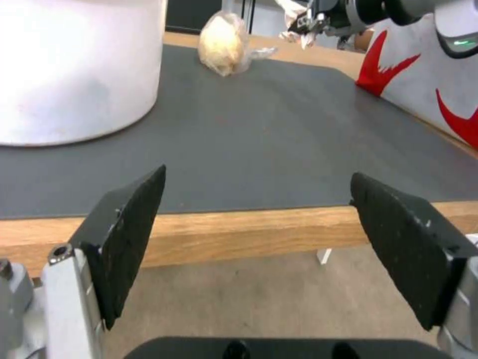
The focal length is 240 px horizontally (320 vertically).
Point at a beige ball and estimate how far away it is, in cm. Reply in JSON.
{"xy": [223, 38], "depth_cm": 38.9}
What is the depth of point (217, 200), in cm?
18.7
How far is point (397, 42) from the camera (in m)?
0.40
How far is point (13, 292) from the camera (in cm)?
7.0
